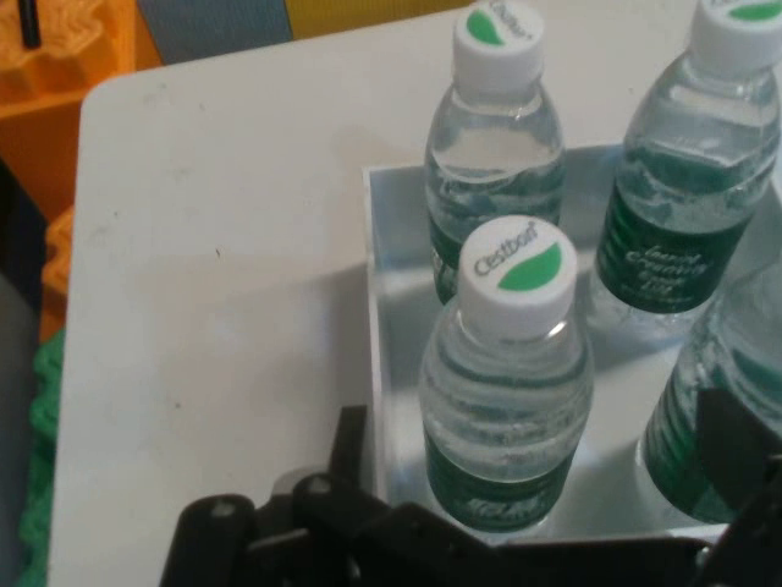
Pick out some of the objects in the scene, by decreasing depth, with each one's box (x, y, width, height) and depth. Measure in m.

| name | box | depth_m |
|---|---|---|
| orange plastic block | [40, 207, 33, 134] | 0.710 |
| orange plastic block | [0, 0, 160, 221] | 0.687 |
| green plastic block | [16, 330, 49, 257] | 0.562 |
| white tray | [365, 146, 417, 393] | 0.350 |
| clear plastic water bottle | [586, 0, 196, 339] | 0.286 |
| clear plastic water bottle | [425, 0, 140, 303] | 0.284 |
| clear plastic water bottle | [640, 257, 142, 266] | 0.239 |
| clear plastic water bottle | [420, 215, 174, 318] | 0.216 |

